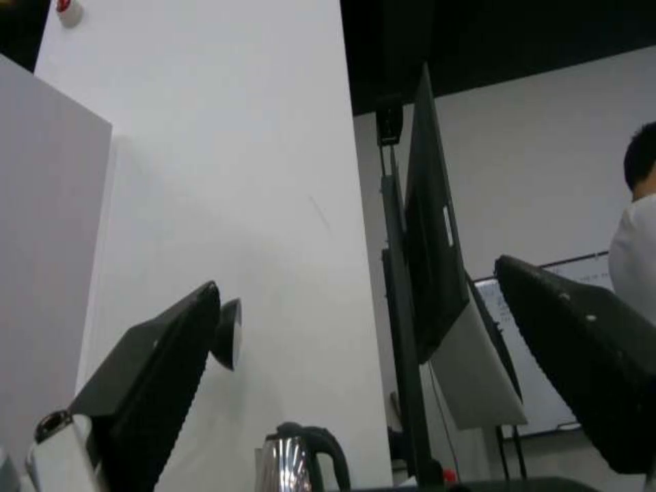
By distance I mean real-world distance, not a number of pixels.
The distance separating pixel <269, 181> and pixel <307, 372> is roughly 438mm.
In the depth comparison of pixel <609, 135> and pixel <297, 313>, the closer one is pixel <297, 313>.
Of pixel <307, 372> and pixel <314, 96>, the more remote from the camera is pixel <314, 96>.
The straight-line distance between pixel <297, 313> and pixel <369, 466> is 336mm.
Compared with pixel <369, 466>, pixel <167, 139> is farther from the lens by 298mm.
The segment joining pixel <609, 135> and pixel <314, 96> has a length of 3257mm.
